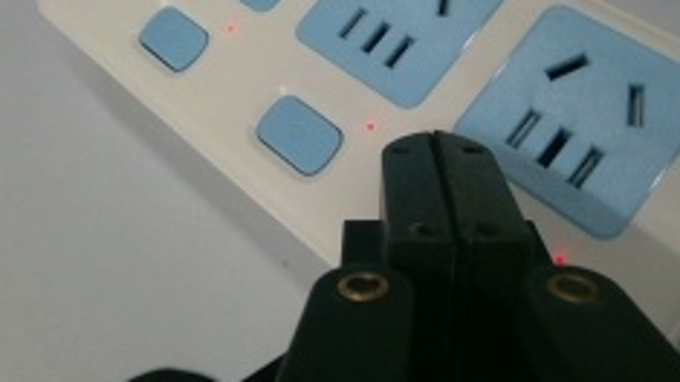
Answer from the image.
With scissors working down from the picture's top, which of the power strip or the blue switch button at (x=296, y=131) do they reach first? the power strip
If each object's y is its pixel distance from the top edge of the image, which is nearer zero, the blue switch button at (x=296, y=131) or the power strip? the power strip
